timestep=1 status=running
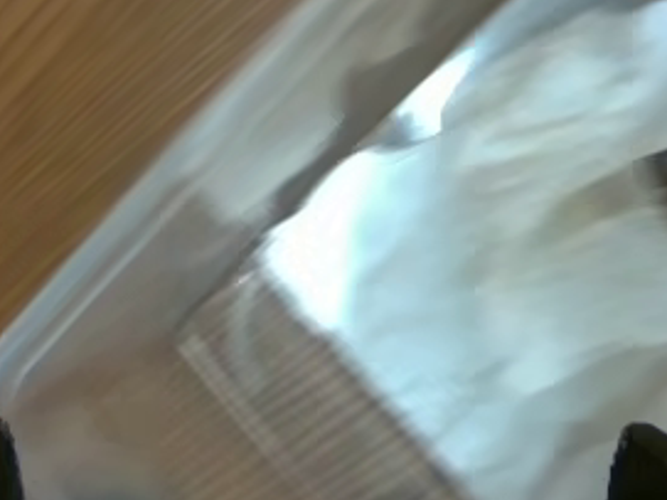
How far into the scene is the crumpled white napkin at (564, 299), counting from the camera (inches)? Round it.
9 inches
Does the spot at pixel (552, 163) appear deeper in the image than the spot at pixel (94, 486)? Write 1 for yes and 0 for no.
0
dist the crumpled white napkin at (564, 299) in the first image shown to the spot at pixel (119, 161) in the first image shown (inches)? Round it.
6 inches
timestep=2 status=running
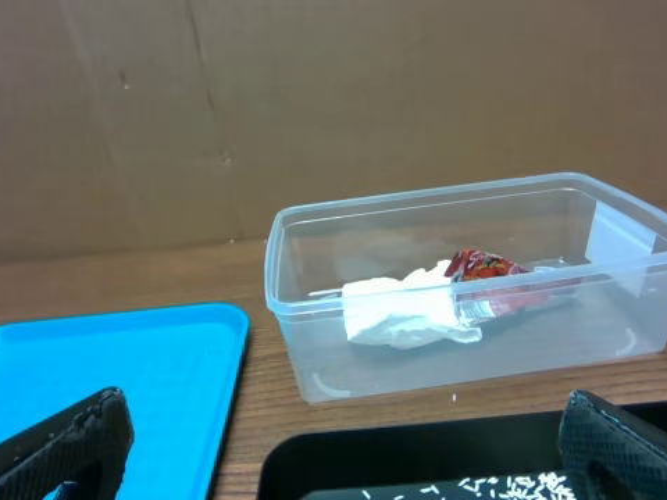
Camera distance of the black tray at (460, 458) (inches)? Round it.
11 inches
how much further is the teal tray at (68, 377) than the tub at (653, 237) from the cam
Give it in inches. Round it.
2 inches
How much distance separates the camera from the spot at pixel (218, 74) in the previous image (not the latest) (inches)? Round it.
10 inches
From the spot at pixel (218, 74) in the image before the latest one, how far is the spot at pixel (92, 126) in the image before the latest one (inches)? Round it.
2 inches
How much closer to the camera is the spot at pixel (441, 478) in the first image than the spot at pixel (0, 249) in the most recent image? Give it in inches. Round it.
16 inches
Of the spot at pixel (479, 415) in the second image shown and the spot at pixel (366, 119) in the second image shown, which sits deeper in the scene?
The spot at pixel (366, 119) in the second image shown
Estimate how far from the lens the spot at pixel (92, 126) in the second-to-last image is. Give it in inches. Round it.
11 inches
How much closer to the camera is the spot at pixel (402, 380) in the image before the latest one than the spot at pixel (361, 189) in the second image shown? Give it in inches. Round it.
14 inches
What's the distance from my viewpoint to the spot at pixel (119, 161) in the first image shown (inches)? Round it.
11 inches
